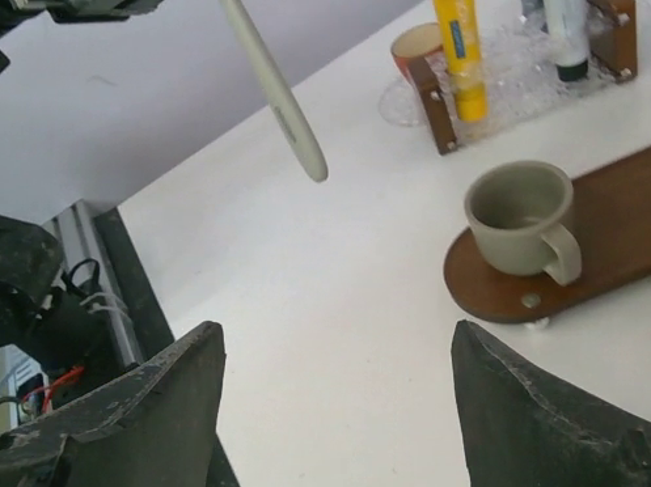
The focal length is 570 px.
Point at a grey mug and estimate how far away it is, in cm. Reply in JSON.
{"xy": [519, 195], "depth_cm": 38.1}
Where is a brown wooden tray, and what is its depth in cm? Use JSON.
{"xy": [620, 191], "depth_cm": 39.3}
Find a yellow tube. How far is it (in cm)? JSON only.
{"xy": [469, 113], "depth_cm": 52.5}
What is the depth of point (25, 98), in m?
0.689
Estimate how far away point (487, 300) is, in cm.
37.5
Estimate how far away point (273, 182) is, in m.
0.625
